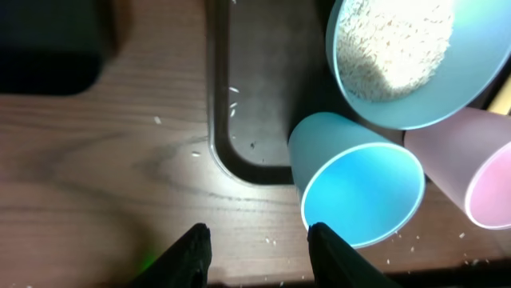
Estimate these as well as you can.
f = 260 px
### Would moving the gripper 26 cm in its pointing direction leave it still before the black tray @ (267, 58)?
No

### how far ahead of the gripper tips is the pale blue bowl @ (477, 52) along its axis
Approx. 5 in.

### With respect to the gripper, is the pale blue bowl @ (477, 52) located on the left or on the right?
Right, as far as I can tell.

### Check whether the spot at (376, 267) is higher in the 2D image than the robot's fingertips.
No.

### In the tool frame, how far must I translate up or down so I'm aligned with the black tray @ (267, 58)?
Go 2 in up.

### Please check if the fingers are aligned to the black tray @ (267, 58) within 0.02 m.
No

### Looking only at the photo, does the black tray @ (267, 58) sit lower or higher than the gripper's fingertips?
In the photo, the black tray @ (267, 58) appears higher than the gripper's fingertips.

